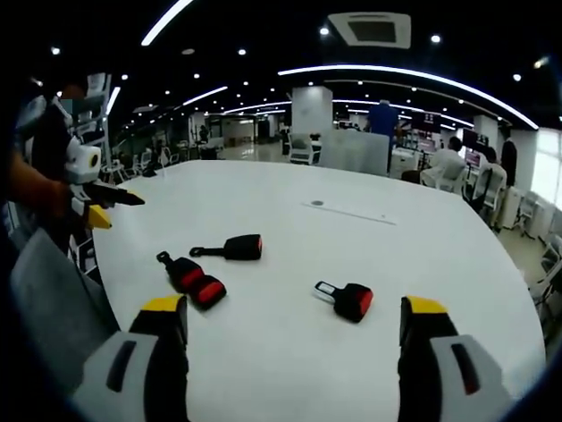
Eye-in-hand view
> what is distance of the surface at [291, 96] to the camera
About 5.063 m.
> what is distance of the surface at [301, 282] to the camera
About 0.287 m.
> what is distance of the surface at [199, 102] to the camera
About 5.494 m.
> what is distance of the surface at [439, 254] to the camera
About 0.310 m.
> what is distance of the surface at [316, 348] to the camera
About 0.179 m.
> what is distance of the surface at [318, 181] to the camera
About 0.831 m.
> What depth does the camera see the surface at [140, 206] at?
Looks like 0.634 m.
